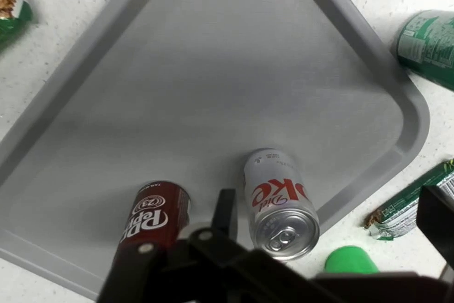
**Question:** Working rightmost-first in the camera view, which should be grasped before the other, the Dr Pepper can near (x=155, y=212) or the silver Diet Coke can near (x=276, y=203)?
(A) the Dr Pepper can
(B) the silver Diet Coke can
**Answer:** (B)

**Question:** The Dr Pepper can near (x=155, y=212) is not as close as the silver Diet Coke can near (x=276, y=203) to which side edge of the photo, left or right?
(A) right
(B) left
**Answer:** (A)

